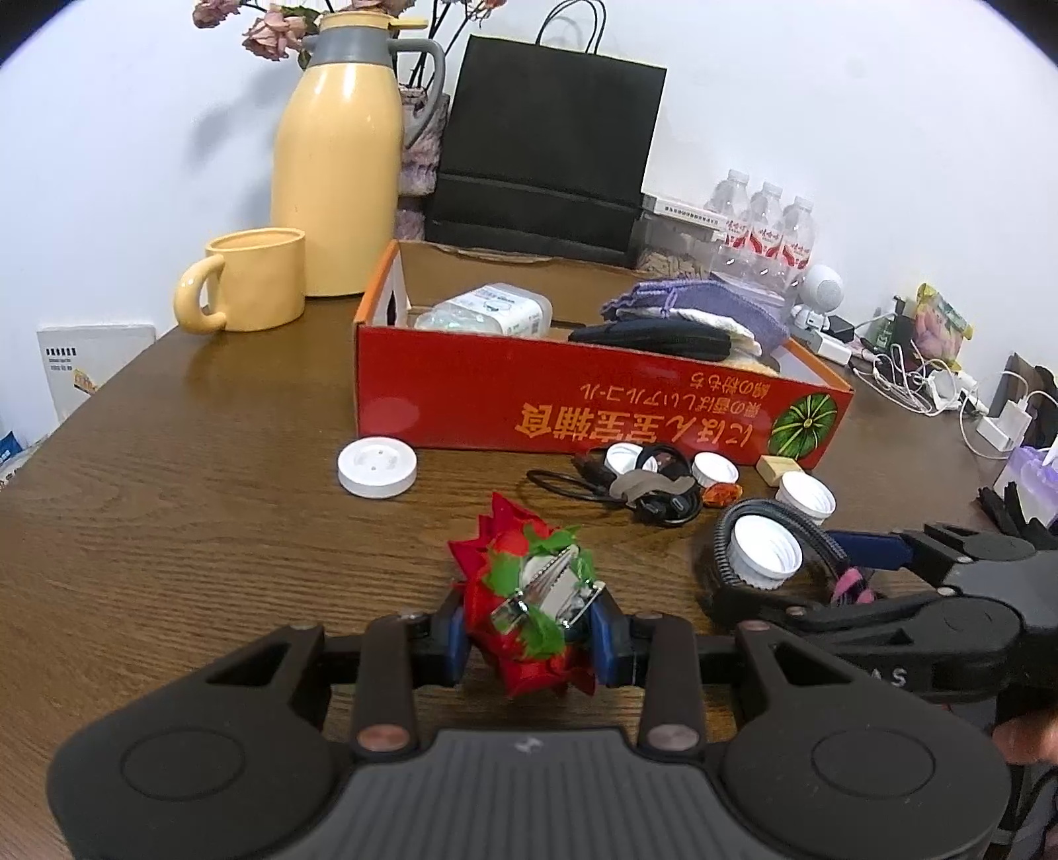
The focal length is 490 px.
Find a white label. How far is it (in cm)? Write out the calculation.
Location: (520, 315)
Edges: (462, 295), (540, 326)
Apparent size = √((540 − 462)² + (326 − 295)²) = 84 px
Real size ≈ 6.6 cm
Distance from the camera = focal length × real size ÷ apparent size = 490 × 6.6 ÷ 84 = 38.5 cm
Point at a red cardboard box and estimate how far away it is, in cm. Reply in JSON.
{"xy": [431, 389], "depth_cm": 24.2}
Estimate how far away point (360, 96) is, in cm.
34.1
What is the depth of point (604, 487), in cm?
26.2
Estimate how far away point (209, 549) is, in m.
0.18
